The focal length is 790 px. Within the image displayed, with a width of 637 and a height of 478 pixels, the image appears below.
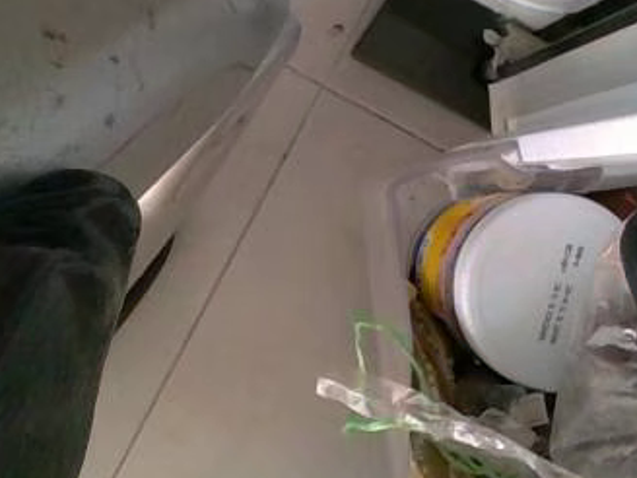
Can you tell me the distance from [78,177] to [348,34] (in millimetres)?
403

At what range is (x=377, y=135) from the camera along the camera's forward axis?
1.575ft

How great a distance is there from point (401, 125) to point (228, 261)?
0.14m

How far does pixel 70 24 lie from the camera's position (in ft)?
0.35

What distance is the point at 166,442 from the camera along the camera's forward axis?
1.635ft

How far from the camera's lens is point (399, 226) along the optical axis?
0.44 meters

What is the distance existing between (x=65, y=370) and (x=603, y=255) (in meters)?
0.26

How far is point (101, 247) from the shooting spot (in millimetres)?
82

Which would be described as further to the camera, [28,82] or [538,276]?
[538,276]

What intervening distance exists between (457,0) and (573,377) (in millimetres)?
258

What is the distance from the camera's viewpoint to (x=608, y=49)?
33.7 cm

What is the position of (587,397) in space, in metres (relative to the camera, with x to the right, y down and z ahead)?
(0.089, 0.052, 0.263)

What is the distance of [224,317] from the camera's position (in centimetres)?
49.3

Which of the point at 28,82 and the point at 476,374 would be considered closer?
the point at 28,82

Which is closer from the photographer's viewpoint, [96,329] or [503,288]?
[96,329]

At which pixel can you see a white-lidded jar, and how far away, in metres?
(519, 280), 0.321 metres

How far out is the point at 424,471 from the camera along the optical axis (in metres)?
0.29

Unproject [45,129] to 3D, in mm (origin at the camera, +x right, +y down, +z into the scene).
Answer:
(-33, -13, 95)
